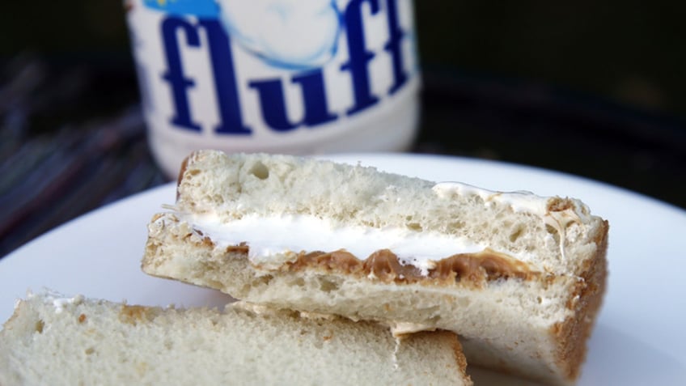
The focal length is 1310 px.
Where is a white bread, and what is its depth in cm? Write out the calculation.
Pixel: (398, 280)
Edge pixels: (158, 215), (602, 293)
Size in pixels = √((602 − 158)² + (293 − 215)²) = 451 px
Physical size ≈ 11.1 cm
Depth = focal length × physical size / size in pixels = 1310 × 11.1 / 451 = 32.2 cm
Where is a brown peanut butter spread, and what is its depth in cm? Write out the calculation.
Pixel: (410, 273)
Edge pixels: (230, 251), (536, 273)
Size in pixels = √((536 − 230)² + (273 − 251)²) = 307 px
Physical size ≈ 7.4 cm
Depth = focal length × physical size / size in pixels = 1310 × 7.4 / 307 = 31.6 cm
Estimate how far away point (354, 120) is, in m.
0.439
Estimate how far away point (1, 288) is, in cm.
34.6
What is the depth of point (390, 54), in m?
0.439
